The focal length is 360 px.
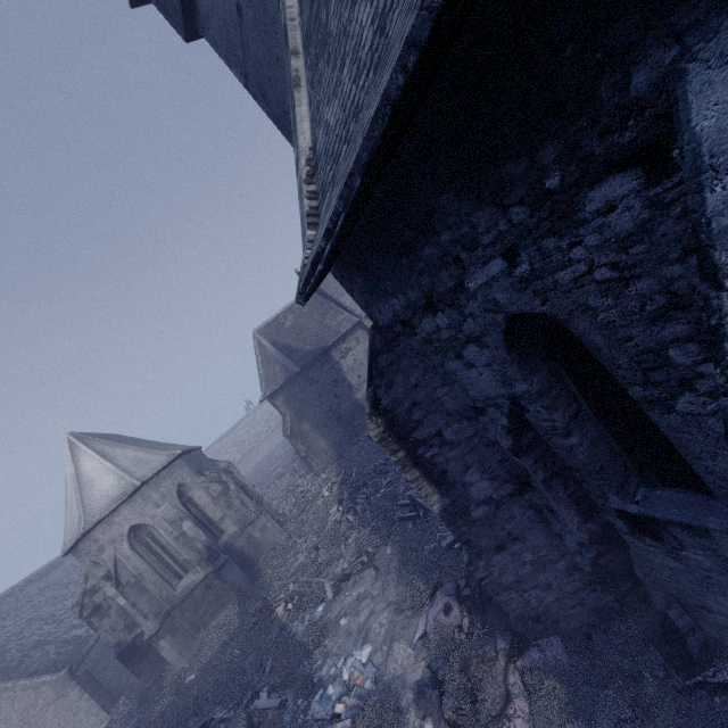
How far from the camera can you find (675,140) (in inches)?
71.6

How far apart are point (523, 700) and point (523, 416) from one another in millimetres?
4559

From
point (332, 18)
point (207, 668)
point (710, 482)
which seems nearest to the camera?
point (710, 482)

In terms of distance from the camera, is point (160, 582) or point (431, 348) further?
point (160, 582)

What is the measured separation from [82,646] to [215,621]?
33.2 ft

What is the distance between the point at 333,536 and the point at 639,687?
42.1 feet

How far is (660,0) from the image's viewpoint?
157 centimetres

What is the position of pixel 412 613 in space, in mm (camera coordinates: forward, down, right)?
(9133, 6265, 1213)

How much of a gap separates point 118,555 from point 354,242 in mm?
19270

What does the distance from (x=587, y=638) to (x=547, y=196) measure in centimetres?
677

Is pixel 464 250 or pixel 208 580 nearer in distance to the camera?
pixel 464 250

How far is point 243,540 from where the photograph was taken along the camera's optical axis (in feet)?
64.3

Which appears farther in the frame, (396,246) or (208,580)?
(208,580)

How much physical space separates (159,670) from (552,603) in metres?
20.5

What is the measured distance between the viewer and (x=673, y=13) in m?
1.56

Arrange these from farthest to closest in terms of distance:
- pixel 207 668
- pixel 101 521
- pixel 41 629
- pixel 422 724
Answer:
1. pixel 41 629
2. pixel 101 521
3. pixel 207 668
4. pixel 422 724

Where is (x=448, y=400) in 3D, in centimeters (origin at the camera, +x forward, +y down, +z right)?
(523, 53, 122)

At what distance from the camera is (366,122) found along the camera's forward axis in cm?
247

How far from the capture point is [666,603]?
14.8ft

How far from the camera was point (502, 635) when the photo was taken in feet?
21.3

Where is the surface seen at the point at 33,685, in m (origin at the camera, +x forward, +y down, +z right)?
(17.12, 15.12, -15.55)

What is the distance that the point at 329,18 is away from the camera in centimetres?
401

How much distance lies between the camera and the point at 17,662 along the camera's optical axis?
18906 millimetres
